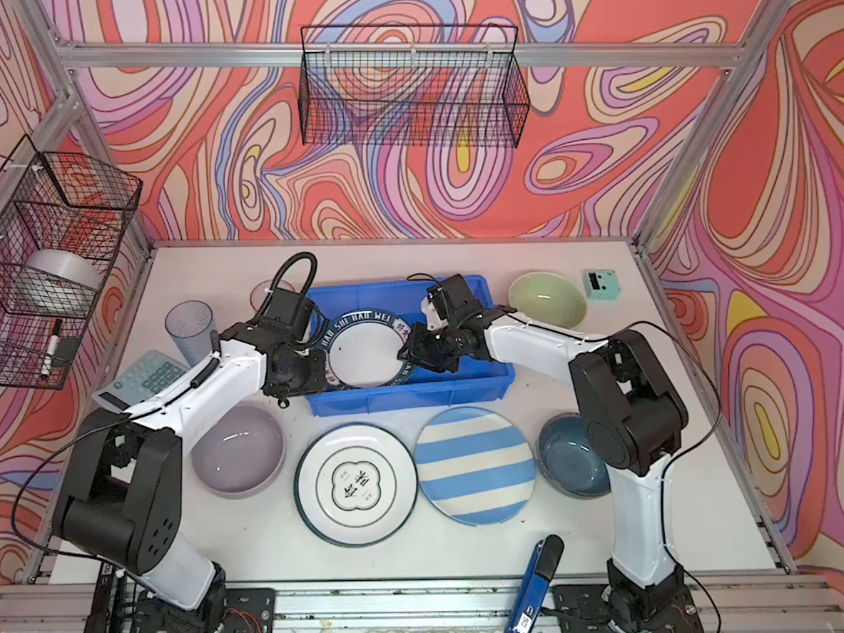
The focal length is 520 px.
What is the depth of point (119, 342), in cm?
110.1
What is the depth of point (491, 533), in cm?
82.5
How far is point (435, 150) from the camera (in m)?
1.116
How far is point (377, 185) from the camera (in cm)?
117.4
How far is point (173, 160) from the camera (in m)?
1.108
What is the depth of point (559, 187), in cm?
118.5
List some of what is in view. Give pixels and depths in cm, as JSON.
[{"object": "lilac bowl", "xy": [243, 455], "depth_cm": 86.9}, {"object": "blue black handheld tool", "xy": [521, 626], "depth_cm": 71.1}, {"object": "small mint timer box", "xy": [603, 284], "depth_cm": 113.5}, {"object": "white tape roll", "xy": [52, 280], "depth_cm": 70.7}]
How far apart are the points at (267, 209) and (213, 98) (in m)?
0.278
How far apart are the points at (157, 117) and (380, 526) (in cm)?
86.0
